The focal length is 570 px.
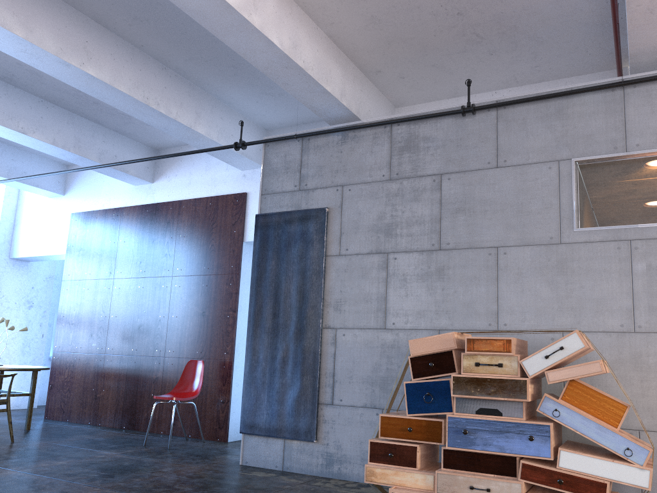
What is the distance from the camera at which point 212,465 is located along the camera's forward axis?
5429mm

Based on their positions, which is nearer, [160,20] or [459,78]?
[160,20]

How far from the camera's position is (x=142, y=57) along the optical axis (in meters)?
5.62

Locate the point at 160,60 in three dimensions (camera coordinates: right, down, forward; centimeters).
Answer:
(-195, -202, 577)

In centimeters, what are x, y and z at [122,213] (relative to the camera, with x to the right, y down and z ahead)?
(-342, -68, 844)

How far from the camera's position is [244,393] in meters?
5.62

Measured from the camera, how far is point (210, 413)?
7072mm

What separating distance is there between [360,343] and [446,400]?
130 cm

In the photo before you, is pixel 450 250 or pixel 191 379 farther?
pixel 191 379

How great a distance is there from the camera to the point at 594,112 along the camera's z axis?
15.1 ft

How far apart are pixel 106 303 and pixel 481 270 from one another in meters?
5.83

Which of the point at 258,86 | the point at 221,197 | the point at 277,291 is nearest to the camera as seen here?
the point at 277,291

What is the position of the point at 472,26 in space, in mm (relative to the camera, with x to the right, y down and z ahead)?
(1050, -2038, 4986)

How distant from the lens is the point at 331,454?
202 inches

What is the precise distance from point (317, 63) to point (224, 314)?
139 inches

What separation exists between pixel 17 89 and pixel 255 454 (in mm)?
4925

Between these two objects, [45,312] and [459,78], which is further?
[45,312]

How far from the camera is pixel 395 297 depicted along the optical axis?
5.10 metres

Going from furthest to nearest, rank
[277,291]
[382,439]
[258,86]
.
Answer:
1. [258,86]
2. [277,291]
3. [382,439]

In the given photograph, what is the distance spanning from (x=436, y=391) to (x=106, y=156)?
5725 mm

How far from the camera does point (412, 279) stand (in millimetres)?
5059

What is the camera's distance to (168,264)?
7.83 m

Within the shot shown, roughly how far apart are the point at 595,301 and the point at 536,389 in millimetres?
915
